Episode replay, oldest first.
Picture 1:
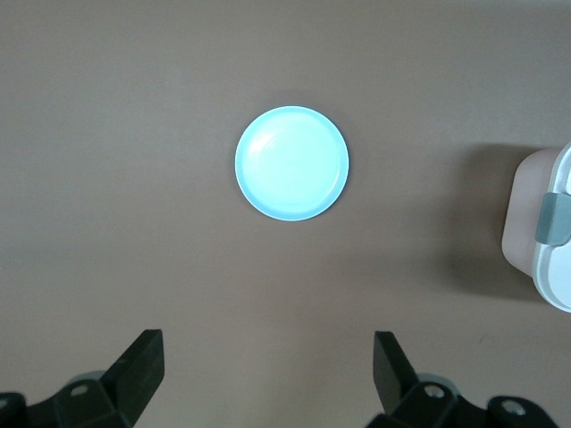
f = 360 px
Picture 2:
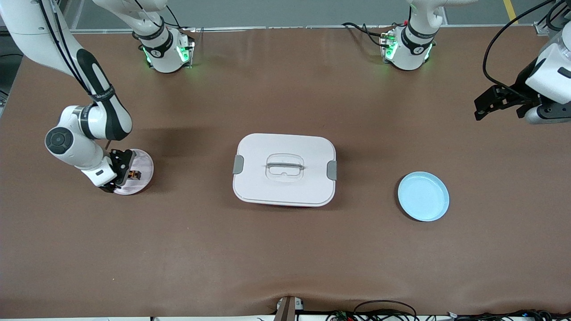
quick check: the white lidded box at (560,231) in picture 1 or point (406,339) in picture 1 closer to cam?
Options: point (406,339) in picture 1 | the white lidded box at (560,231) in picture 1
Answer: the white lidded box at (560,231) in picture 1
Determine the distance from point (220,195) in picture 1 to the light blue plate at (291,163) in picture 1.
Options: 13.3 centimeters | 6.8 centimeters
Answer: 13.3 centimeters
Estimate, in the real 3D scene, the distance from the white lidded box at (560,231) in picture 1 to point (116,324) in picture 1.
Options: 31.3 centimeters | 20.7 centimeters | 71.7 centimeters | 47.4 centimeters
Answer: 71.7 centimeters
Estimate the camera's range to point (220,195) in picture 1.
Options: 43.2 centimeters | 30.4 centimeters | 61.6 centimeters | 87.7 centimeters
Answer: 61.6 centimeters
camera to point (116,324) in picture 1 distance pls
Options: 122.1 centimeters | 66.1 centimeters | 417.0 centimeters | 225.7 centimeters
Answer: 66.1 centimeters
